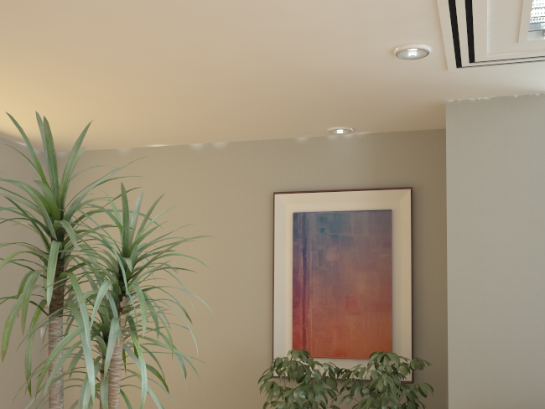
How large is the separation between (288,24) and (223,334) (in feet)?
11.8

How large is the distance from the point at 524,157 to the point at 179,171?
3.33m

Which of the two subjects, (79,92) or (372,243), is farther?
(372,243)

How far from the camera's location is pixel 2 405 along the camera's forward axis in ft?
22.6

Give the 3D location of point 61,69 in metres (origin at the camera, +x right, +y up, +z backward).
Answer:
(-1.44, 0.91, -5.08)

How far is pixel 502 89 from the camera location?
551 cm

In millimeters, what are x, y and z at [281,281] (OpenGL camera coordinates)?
(82, -721, -6903)

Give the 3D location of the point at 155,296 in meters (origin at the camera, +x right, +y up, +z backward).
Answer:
(-1.16, -0.91, -7.27)

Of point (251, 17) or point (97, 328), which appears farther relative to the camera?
point (251, 17)

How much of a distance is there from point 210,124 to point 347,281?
188 cm

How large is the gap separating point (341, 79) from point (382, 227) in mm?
1862

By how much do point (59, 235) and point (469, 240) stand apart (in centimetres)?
396

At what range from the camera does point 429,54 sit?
188 inches

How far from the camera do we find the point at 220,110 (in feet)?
20.0

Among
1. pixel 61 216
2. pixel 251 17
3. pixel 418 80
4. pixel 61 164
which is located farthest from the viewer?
pixel 61 164

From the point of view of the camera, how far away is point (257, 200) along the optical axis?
7.11m

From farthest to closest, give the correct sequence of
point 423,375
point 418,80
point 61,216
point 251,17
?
point 423,375 > point 418,80 > point 251,17 > point 61,216

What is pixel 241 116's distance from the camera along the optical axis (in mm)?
6291

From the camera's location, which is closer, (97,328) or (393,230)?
(97,328)

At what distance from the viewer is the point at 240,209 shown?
23.4 ft

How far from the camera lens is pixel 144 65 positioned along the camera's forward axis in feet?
16.4

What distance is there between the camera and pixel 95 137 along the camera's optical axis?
7.12m

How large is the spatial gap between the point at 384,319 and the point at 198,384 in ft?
6.26
